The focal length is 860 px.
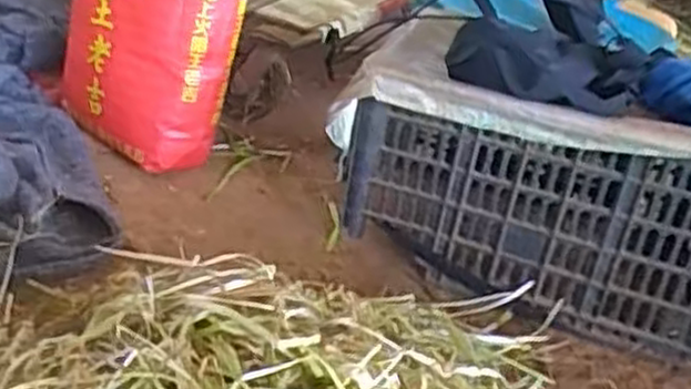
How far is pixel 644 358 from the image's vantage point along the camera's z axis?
3.770 feet

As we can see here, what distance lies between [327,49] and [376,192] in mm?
534

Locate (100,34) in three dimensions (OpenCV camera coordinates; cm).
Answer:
(-37.5, -24.4, 128.4)

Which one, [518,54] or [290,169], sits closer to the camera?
[518,54]

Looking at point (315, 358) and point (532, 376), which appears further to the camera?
point (532, 376)

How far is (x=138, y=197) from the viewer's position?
1286 millimetres

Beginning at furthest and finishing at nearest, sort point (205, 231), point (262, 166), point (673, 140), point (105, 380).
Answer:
point (262, 166) > point (205, 231) > point (673, 140) > point (105, 380)

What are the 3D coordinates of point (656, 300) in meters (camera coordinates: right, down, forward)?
(0.389, 0.133, 1.138)

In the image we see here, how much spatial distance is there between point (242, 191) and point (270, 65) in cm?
26.3

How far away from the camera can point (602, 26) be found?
4.038ft

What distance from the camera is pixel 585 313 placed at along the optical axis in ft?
3.844

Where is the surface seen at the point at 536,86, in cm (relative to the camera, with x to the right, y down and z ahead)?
(23.6, -13.5, 109.2)

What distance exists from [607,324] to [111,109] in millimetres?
789

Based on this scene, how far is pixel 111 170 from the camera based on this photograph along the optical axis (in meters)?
1.330

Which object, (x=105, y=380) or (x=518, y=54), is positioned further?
(x=518, y=54)

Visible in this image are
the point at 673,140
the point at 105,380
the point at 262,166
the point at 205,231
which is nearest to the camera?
the point at 105,380

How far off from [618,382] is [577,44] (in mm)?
430

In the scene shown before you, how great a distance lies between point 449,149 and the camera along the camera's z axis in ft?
3.723

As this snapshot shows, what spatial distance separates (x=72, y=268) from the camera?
1.056 metres

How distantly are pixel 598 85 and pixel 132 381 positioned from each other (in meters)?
0.724

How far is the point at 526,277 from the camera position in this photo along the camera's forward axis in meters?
1.179

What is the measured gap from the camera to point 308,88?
5.617 ft

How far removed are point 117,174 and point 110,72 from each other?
0.160 metres
